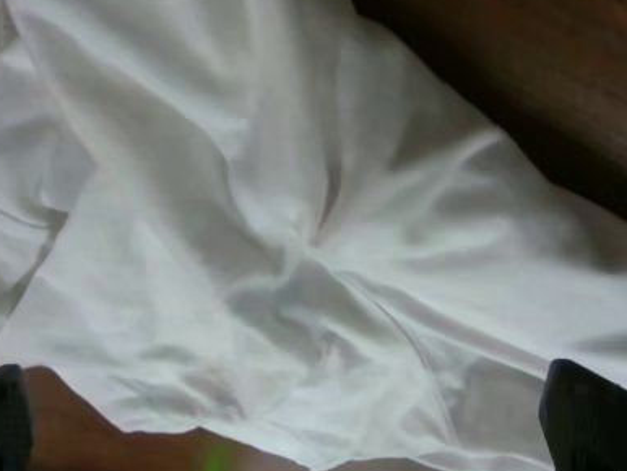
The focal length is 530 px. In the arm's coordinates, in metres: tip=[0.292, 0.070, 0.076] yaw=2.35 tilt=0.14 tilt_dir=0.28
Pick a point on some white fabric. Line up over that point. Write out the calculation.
White fabric: pixel (226, 224)
Spot straight below the gripper: (305, 197)
Offset right in the image ≈ -0.024 m
Offset up in the image ≈ -0.014 m
Image right, in the arm's axes = (cos(yaw), sin(yaw)) = (cos(2.35), sin(2.35)) = (-0.703, 0.711)
Image up, in the arm's axes = (-sin(yaw), cos(yaw)) = (-0.711, -0.703)
Move = offset right × image right + offset up × image up = -0.024 × (-0.703, 0.711) + (-0.014) × (-0.711, -0.703) = (0.027, -0.007) m
Target = tip + move = (0.292, 0.070) + (0.027, -0.007) = (0.319, 0.063) m
Distance to move = √(0.027² + (-0.007)²) = 0.028 m
Already lined up (within 0.02 m)? 0.028 ≥ 0.02, so no
